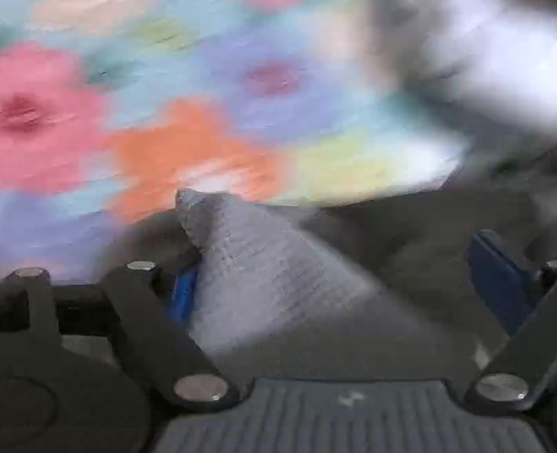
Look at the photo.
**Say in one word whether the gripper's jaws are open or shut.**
Open

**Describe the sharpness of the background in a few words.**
Blurred, apparently by motion.

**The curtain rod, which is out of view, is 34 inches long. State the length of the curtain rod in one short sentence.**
The curtain rod is 34 inches long.

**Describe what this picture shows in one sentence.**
A dark gripper with blue pads is at a piece of grey textured fabric, with a colourful floral cloth and a blurry white and dark area behind it.

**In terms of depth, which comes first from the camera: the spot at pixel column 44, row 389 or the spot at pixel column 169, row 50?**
the spot at pixel column 44, row 389

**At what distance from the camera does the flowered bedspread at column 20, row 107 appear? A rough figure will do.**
roughly 0.39 m

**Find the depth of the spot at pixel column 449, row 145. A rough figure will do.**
roughly 0.55 m

